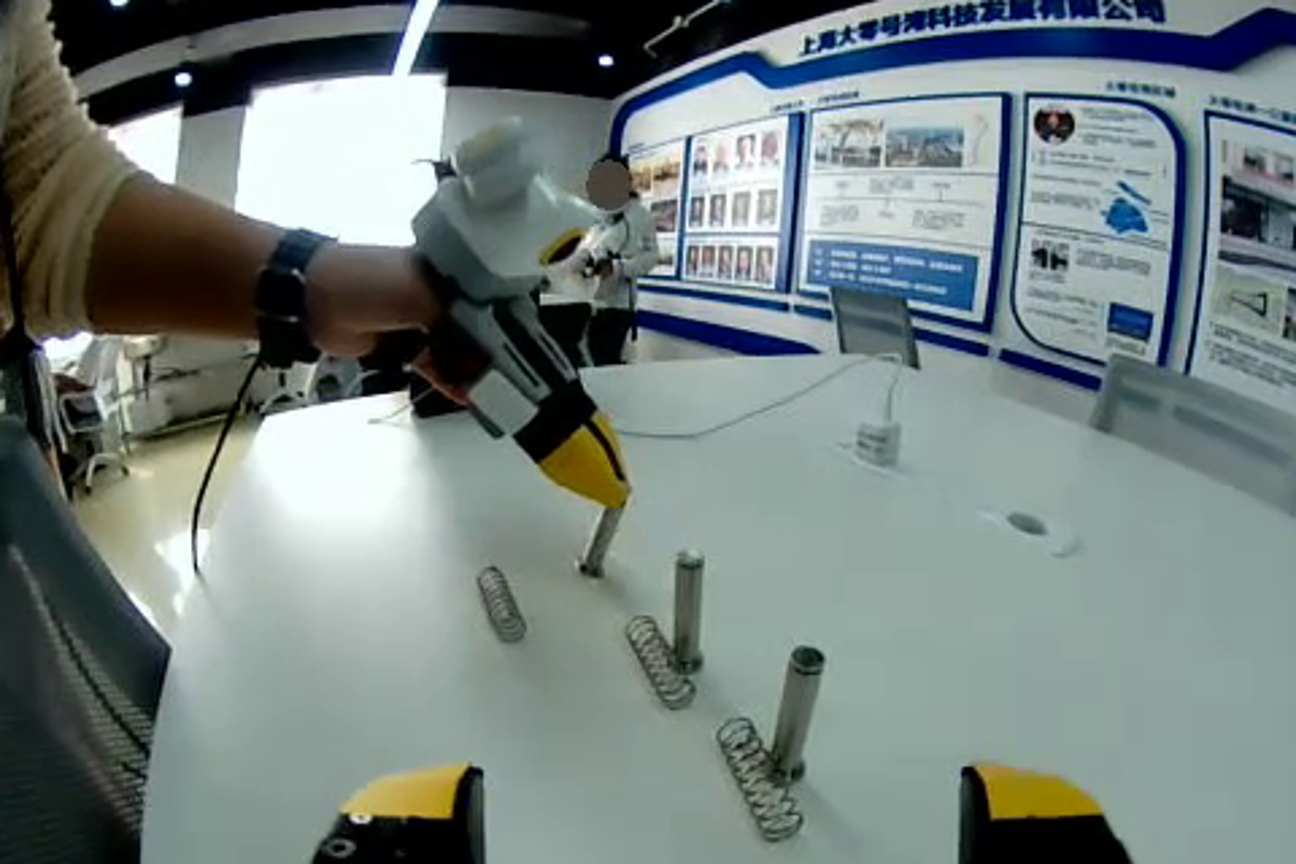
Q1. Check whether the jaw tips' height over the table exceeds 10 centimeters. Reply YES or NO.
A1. NO

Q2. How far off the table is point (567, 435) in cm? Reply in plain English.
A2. Relative to the table, the height of point (567, 435) is 9.0 centimeters.

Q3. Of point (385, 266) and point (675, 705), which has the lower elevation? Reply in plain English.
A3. Of point (385, 266) and point (675, 705), point (675, 705) is lower.

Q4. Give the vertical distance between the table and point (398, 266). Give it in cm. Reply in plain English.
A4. Relative to the table, the height of point (398, 266) is 17.5 centimeters.

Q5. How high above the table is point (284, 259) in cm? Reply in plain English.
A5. Relative to the table, the height of point (284, 259) is 18.6 centimeters.

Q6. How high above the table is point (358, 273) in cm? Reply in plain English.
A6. Measured up from the table, point (358, 273) is at 17.4 centimeters.

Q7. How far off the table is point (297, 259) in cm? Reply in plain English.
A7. Relative to the table, the height of point (297, 259) is 18.5 centimeters.

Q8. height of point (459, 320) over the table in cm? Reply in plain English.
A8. Point (459, 320) is 14.7 centimeters above the table.

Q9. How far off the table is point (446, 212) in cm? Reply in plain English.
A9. Relative to the table, the height of point (446, 212) is 19.8 centimeters.

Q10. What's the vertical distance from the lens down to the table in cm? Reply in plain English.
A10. The camera is 17.1 centimeters above the table.

